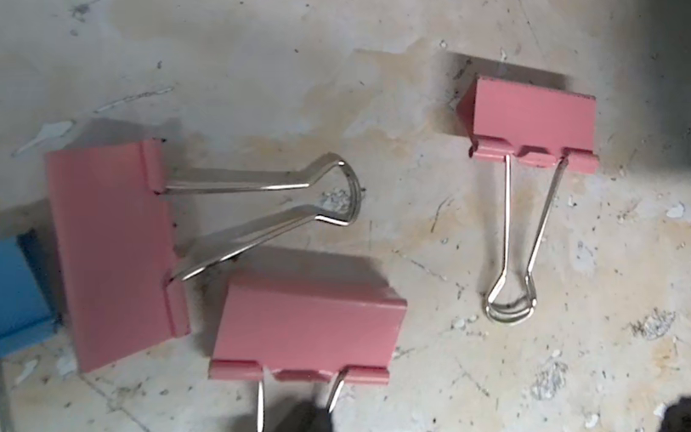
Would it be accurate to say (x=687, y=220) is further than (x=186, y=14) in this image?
Yes

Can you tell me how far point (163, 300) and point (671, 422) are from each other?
0.13 m

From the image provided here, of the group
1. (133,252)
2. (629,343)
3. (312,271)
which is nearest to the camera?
(133,252)

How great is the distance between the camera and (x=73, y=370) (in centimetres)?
18.4

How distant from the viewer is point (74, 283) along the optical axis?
6.59 inches

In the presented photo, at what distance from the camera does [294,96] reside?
194 mm

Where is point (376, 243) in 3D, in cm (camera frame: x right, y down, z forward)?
(1.2, 0.8, 19.9)

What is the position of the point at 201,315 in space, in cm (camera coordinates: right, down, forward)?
(-3.7, 2.4, 19.0)

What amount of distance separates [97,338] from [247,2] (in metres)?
0.10

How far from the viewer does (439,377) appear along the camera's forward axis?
203 mm

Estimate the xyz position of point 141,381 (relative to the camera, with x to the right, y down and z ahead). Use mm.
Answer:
(-51, 39, 187)

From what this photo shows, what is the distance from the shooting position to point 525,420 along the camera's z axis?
209mm

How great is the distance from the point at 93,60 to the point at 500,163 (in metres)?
0.13

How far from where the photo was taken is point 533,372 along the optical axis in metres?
0.21

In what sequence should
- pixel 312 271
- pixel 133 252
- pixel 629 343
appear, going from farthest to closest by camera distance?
pixel 629 343 → pixel 312 271 → pixel 133 252

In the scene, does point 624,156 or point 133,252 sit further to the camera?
point 624,156

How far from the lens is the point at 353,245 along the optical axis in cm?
19.8

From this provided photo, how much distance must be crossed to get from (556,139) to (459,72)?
0.141 ft

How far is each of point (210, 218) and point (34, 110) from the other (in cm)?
5.2

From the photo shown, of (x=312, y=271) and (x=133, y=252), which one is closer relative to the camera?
(x=133, y=252)

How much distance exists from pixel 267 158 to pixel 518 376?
0.369 ft

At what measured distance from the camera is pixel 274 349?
18.2 cm

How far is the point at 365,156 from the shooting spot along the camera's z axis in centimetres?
19.8
